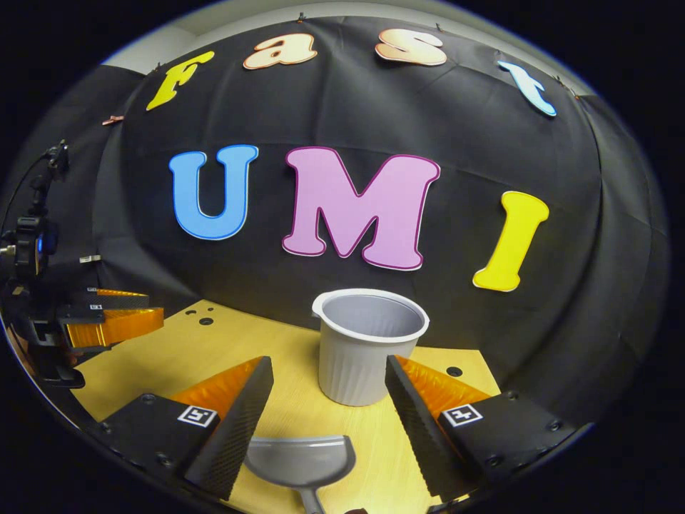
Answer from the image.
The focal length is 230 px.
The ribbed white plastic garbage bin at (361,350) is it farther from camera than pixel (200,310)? no
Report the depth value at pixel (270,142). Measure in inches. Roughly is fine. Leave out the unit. 18
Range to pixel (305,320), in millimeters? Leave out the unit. 663
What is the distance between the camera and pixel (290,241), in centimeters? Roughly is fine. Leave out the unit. 55
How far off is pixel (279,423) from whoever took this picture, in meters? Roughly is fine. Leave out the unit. 0.34
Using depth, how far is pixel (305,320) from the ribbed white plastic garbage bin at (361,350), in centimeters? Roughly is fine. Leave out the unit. 36
